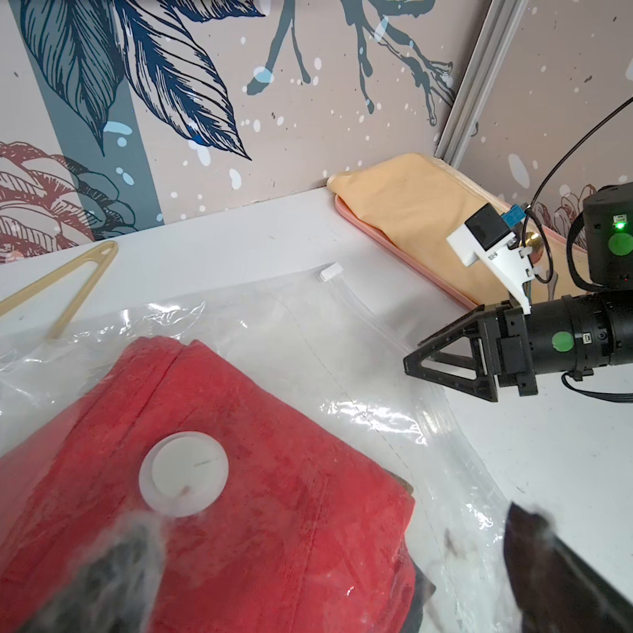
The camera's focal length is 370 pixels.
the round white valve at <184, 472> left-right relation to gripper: left
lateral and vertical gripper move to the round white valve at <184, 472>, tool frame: 9.4 centimeters to the left, 9.8 centimeters down
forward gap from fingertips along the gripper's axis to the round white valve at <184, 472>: 11.0 centimeters
